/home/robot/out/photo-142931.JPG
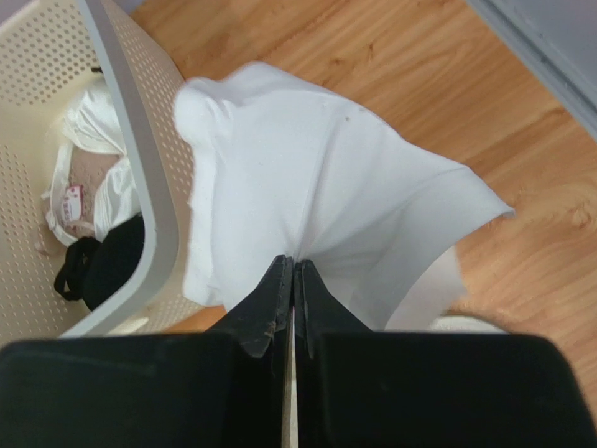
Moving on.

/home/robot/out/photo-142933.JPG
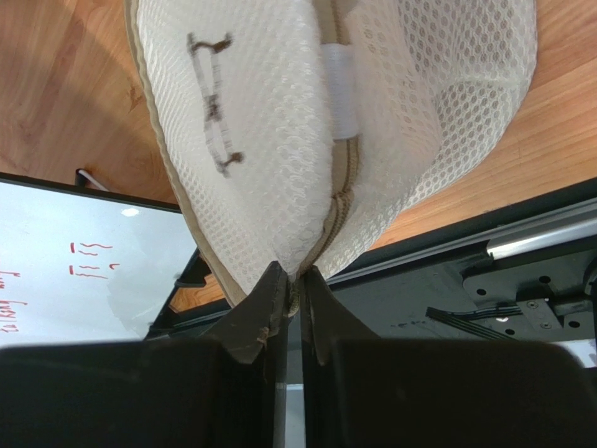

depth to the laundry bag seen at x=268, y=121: 130 millimeters
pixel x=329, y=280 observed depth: 364 millimeters
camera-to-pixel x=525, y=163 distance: 218 millimeters
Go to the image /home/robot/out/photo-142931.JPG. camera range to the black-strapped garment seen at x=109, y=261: 409 millimeters
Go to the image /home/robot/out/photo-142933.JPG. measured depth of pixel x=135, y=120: 338 millimeters
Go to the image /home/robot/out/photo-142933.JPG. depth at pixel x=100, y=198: 292 millimeters
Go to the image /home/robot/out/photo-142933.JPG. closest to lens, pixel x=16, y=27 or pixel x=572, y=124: pixel x=572, y=124
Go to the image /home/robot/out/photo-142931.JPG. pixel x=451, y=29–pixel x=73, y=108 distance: 457 millimeters
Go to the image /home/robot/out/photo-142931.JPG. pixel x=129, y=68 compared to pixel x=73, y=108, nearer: pixel x=129, y=68
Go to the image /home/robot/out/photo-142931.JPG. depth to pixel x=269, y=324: 85 millimeters
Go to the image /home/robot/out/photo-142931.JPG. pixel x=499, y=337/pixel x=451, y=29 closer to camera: pixel x=499, y=337
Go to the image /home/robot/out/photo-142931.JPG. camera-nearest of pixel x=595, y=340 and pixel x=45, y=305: pixel x=595, y=340
